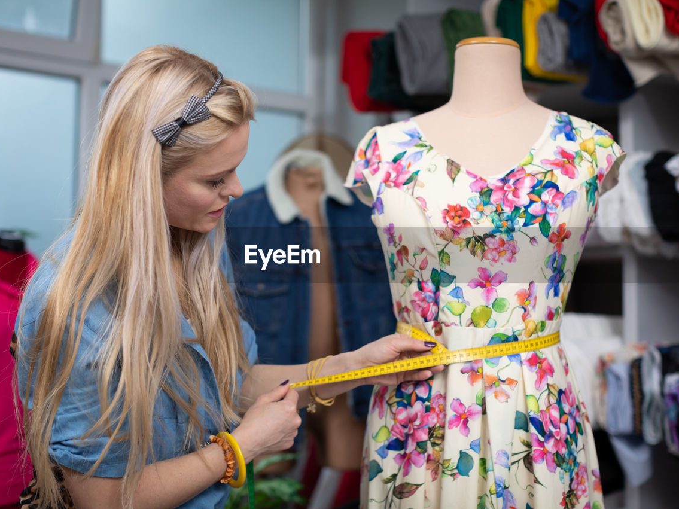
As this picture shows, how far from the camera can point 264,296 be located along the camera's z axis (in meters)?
2.34

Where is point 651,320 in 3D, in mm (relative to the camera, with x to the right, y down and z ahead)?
(1030, 217, 2051)

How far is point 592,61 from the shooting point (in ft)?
6.29

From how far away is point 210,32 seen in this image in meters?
3.13

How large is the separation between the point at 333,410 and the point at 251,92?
155cm

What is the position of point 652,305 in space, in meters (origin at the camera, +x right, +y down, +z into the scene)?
(1.04, 0.17, 2.06)

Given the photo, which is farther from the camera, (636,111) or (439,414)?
(636,111)

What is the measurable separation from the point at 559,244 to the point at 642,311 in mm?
1048

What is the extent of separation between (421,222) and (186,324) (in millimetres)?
472

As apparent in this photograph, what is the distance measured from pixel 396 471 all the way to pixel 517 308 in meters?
0.39

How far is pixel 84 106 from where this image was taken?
2.68 meters

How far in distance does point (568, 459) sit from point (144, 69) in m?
1.01

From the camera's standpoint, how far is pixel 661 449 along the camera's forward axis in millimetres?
2067

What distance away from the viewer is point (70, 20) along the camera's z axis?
2.70 meters

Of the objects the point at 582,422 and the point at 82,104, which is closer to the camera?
the point at 582,422

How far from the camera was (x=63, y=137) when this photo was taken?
2.64m

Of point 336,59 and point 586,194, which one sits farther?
point 336,59

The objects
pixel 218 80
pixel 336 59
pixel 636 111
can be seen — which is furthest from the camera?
pixel 336 59

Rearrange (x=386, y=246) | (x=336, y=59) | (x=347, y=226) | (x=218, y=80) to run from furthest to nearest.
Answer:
(x=336, y=59) > (x=347, y=226) > (x=386, y=246) > (x=218, y=80)

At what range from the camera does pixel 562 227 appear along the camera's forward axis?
116 centimetres

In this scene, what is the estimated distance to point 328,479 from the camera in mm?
2674

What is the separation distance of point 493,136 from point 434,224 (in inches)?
9.4

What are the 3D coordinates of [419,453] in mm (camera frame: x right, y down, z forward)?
(152, 377, 1177)
